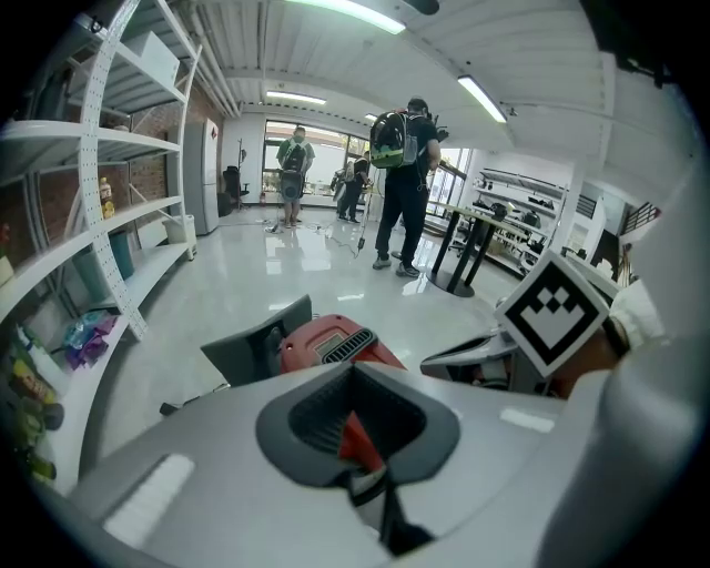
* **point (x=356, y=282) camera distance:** 1.36 meters
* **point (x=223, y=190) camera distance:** 3.48 meters
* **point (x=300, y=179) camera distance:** 2.23 meters
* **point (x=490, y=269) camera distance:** 2.59 meters
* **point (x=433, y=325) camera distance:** 1.03 meters
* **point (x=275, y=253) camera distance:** 1.61 meters
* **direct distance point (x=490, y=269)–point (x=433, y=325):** 2.59 meters
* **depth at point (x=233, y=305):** 0.89 meters
